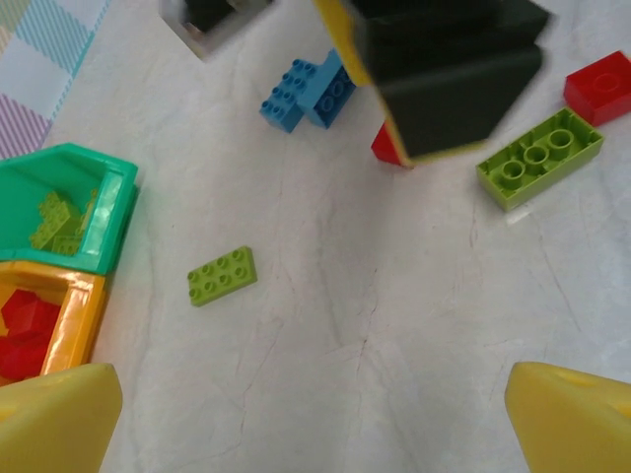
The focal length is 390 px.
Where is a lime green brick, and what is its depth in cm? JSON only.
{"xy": [231, 271], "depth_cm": 32.5}
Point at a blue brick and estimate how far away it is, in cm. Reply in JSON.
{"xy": [329, 89], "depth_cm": 32.5}
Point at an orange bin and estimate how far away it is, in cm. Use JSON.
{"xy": [77, 291], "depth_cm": 35.6}
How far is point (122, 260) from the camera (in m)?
0.405
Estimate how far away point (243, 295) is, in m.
0.323
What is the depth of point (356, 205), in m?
0.304
